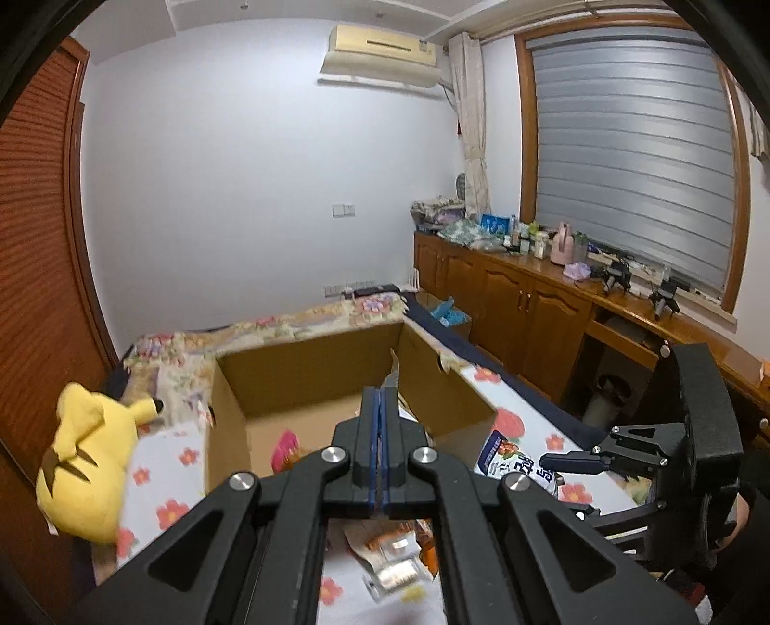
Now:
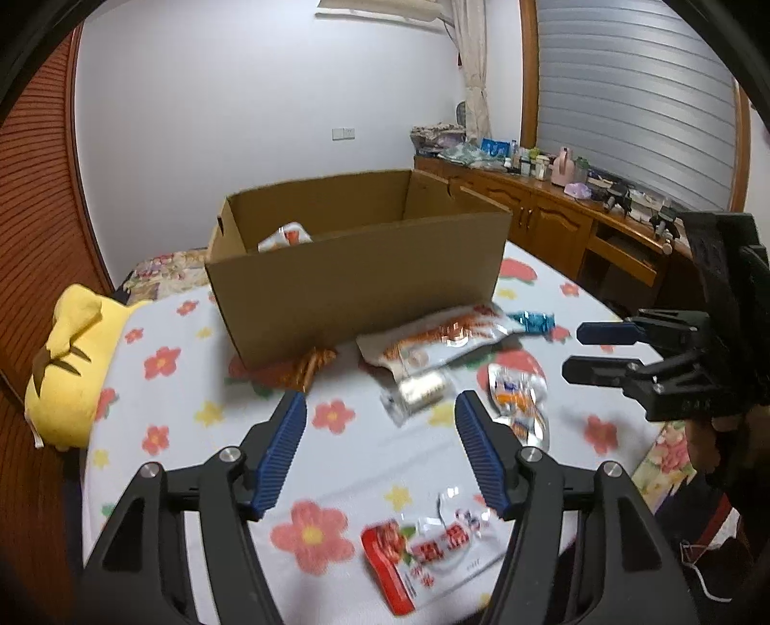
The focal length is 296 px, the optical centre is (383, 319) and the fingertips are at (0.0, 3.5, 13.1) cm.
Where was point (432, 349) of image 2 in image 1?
[409, 539]
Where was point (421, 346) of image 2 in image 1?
[398, 538]
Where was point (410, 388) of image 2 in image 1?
[387, 576]
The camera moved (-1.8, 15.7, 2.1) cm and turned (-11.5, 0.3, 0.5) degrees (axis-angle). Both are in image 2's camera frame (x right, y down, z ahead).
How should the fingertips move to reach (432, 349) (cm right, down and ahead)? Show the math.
Same point in image 1: (409, 539)
Lens distortion: too large to triangulate
Depth ~ 28.0 cm
Right of the camera ~ 4.8 cm
Down from the camera ~ 2.9 cm
Offset = (right, down, depth) - fingertips = (4.8, 2.9, 28.0) - (0.0, 3.5, 13.1) = (4.8, -0.6, 14.9) cm
Is that point where the fingertips would close? no
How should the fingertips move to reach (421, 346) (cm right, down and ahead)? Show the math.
Same point in image 1: (398, 538)
Lens distortion: too large to triangulate
Depth ~ 28.0 cm
Right of the camera = (x - centre x) * depth / focal length = (421 - 383) * 28.0 / 296 = 3.6 cm
Down from the camera = (y - centre y) * depth / focal length = (346 - 319) * 28.0 / 296 = 2.6 cm
Offset = (right, down, depth) - fingertips = (3.6, 2.6, 28.0) - (0.0, 3.5, 13.1) = (3.6, -0.9, 14.9) cm
Is that point where the fingertips would close? no
